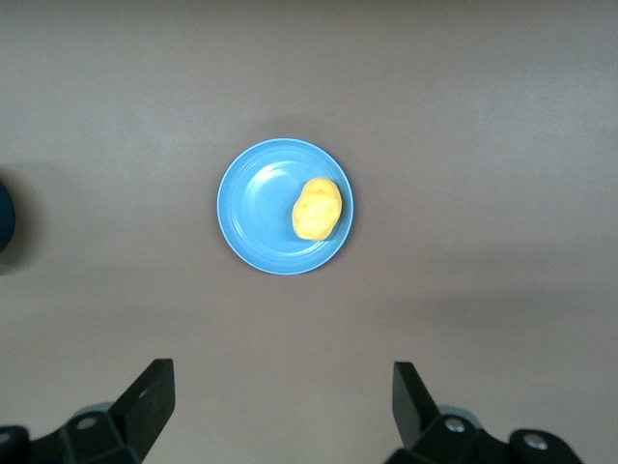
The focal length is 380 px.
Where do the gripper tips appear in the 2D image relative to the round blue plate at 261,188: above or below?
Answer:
below
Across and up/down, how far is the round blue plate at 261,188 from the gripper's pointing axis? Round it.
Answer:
left 6 cm; up 8 cm
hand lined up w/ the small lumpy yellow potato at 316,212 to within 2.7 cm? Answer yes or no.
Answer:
no
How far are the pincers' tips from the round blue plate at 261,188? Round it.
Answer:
42 cm
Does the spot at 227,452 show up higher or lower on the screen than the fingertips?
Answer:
lower
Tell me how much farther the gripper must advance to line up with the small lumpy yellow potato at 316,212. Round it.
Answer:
36 cm
